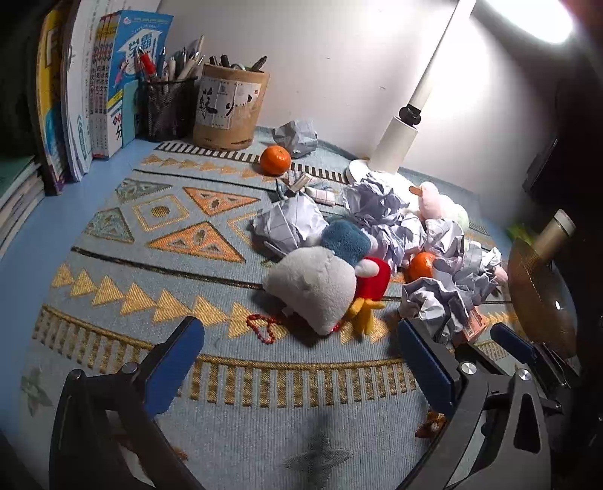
depth from camera for point <283, 253>
(Unit: centimetres)
approx. 18.8 centimetres
Who's closer to the camera, point <323, 271> or point <224, 194>?
point <323, 271>
Does point <341, 335> sit beyond the 9 centimetres mark from the camera? True or false?
true
Please tell me the depth of point <404, 401> as seen from the camera. (Unit: centimetres)
approx. 13.7 centimetres
